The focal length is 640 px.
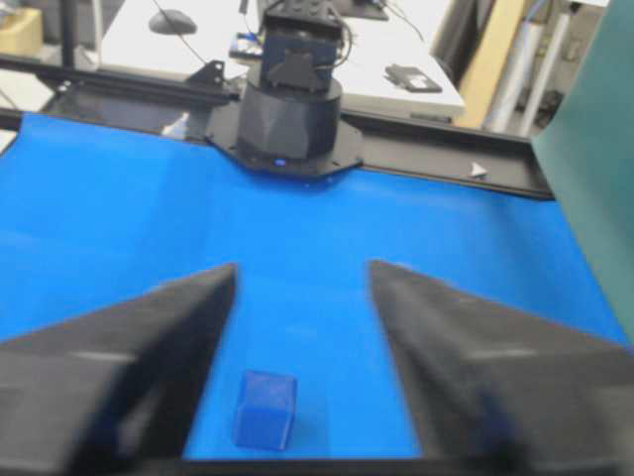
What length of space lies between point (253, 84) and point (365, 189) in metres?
0.182

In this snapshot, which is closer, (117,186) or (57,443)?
(57,443)

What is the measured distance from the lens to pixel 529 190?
0.848 meters

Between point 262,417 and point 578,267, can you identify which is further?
point 578,267

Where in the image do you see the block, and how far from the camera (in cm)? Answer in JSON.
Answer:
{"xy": [264, 409], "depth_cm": 42.5}

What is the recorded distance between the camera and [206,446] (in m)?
0.451

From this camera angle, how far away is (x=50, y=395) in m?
0.081

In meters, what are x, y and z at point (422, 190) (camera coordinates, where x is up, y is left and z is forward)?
(0.069, -0.137, 0.804)

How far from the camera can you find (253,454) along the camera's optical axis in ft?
1.477

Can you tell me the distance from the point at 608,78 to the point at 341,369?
529mm

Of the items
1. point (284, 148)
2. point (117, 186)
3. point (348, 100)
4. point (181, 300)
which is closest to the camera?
point (181, 300)

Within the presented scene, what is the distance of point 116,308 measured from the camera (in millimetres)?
110

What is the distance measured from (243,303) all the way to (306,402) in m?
0.119

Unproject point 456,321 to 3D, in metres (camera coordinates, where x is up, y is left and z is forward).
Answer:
(-0.013, -0.024, 0.108)

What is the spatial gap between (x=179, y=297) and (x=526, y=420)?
0.066m

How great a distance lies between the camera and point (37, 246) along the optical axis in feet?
1.927

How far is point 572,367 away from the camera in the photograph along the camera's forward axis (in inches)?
3.40

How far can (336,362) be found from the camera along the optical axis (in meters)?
0.540
